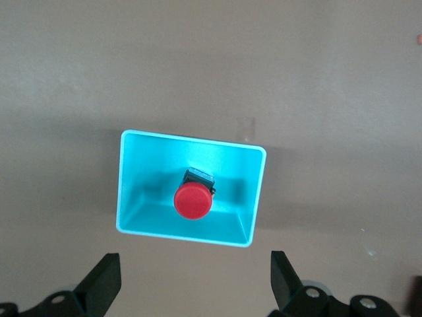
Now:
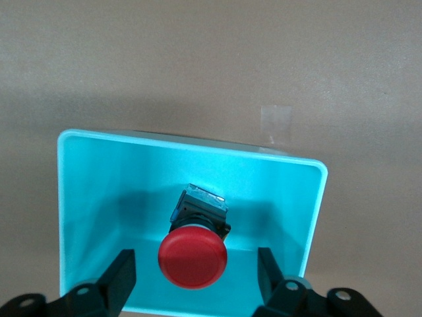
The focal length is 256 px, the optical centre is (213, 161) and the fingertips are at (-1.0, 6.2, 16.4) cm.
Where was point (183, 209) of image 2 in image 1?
[187, 179]
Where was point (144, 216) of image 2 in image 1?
[160, 189]
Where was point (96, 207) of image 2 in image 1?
[134, 178]
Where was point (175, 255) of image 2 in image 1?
[183, 198]
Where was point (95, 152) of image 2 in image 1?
[137, 144]
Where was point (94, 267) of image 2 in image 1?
[131, 217]
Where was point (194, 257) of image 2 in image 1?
[194, 199]
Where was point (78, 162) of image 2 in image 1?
[129, 149]
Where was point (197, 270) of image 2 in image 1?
[195, 207]
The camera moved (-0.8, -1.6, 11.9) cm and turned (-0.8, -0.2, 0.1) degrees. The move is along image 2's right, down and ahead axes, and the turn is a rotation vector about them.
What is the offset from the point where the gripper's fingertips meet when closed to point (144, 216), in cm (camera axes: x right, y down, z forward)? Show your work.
Match in image 1: (160, 189)
Lens distortion: small
Corrected for the turn = (160, 189) rotated by (0.8, 0.2, -0.1) degrees = (161, 185)
Parallax in y = 185 − 216 = -31 px
Pixels from centre = 185 − 161 = 24 px
Depth = (focal length × move down − pixels from centre × move ahead) / parallax = (256 × (-1.6) − 24 × 11.9) / (-31) = (-409.6 − 285.6) / (-31) = -695.2 / (-31) = 22.4 cm
Right of the camera = (x − centre x) × depth / focal length = (144 − 213) × 22.4 / 256 = -6.0 cm
Down from the camera = (y − centre y) × depth / focal length = (216 − 161) × 22.4 / 256 = 4.8 cm
From the fingertips = (right, down, depth) − fingertips = (-6.0, 4.8, 22.4) − (-1.0, 6.2, 16.4) = (-5.0, -1.4, 6.0) cm
Would closing now pinch that exact spot? no
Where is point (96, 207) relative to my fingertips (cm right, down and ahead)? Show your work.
Match in image 1: (134, 178)
Lens distortion: small
Corrected for the turn = (134, 178) rotated by (0.8, 0.2, -0.1) degrees = (135, 175)
Parallax in x = 135 − 96 = 39 px
Pixels from centre = 135 − 213 = -78 px
Depth = (focal length × move right − pixels from centre × move ahead) / parallax = (256 × (-0.8) − (-78) × 11.9) / 39 = (-204.8 − (-928.2)) / 39 = 723.4 / 39 = 18.5 cm
Right of the camera = (x − centre x) × depth / focal length = (96 − 213) × 18.5 / 256 = -8.5 cm
Down from the camera = (y − centre y) × depth / focal length = (207 − 161) × 18.5 / 256 = 3.3 cm
From the fingertips = (right, down, depth) − fingertips = (-8.5, 3.3, 18.5) − (-1.0, 6.2, 16.4) = (-7.5, -2.9, 2.1) cm
Would closing now pinch that exact spot? no
